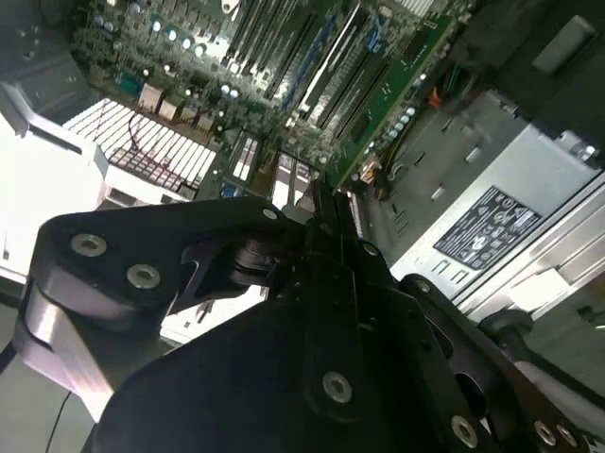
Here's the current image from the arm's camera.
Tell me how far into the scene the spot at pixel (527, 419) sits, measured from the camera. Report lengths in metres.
0.083
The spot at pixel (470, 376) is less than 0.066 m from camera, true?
no
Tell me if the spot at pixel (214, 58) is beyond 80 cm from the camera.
no
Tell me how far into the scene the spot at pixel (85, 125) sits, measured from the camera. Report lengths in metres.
0.298
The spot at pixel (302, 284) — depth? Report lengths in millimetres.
94
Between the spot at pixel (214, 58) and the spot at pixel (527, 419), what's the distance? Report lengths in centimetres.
36.4
